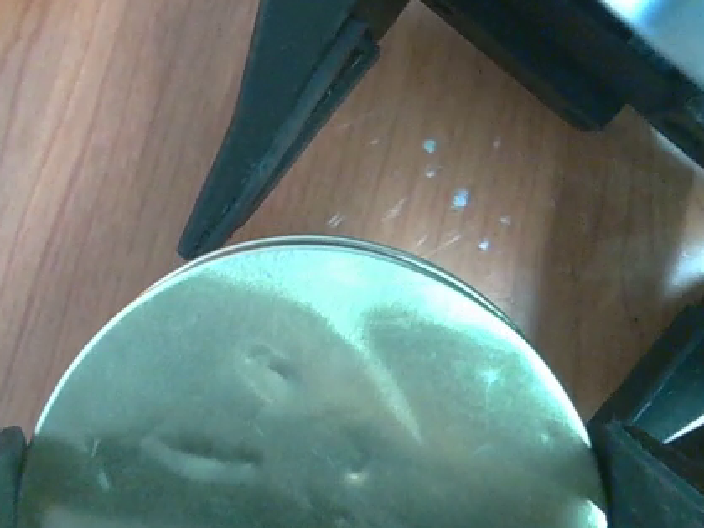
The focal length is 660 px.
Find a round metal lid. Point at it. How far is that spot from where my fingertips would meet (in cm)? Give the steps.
Where the fingertips would meet: at (308, 471), depth ≈ 9.5 cm
Round metal lid: at (312, 440), depth ≈ 8.9 cm
Forward = object depth - fingertip depth = 8.9 - 9.5 = -0.6 cm
Right of the fingertips ≈ 0.0 cm
Down from the fingertips ≈ -0.6 cm
Straight-line distance = √(forward² + right² + down²) = √((-0.6)² + 0.0² + (-0.6)²) = 0.8 cm
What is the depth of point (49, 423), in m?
0.091
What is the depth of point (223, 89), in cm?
16.4
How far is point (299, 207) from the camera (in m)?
0.161
